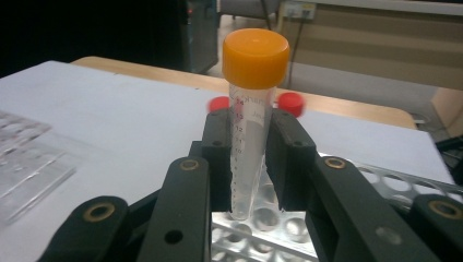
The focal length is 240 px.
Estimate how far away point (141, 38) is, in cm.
138.1
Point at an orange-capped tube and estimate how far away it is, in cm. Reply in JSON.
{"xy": [256, 47], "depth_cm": 6.9}
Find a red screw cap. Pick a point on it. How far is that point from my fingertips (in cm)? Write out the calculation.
Where the fingertips would meet: pixel (250, 149), depth ~ 11.2 cm
Red screw cap: pixel (289, 99), depth ~ 17.6 cm
Ahead = object depth - fingertip depth = 17.6 - 11.2 = 6.4 cm
Right of the fingertips ~ 3.5 cm
Down from the fingertips ~ -3.2 cm
Distance = sqrt(ahead**2 + right**2 + down**2) = sqrt(6.4**2 + 3.5**2 + (-3.2)**2) = 8.0 cm
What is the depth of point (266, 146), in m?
0.101
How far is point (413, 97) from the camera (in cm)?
185.6
